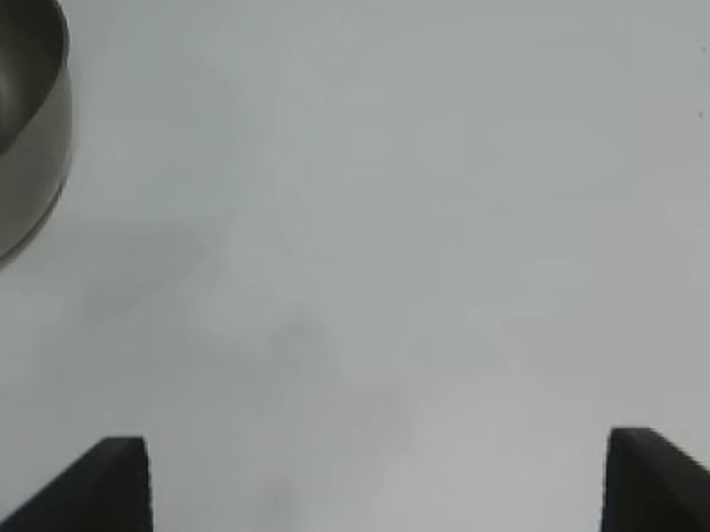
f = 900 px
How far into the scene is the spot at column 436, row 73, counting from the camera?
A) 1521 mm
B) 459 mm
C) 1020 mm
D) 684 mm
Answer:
B
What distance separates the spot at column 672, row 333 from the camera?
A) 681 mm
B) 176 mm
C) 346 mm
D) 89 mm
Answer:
C
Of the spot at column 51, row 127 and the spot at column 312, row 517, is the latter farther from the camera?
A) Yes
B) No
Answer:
B
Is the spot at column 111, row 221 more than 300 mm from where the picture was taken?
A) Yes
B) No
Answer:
A
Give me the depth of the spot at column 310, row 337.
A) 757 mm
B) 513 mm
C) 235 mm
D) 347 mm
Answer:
D
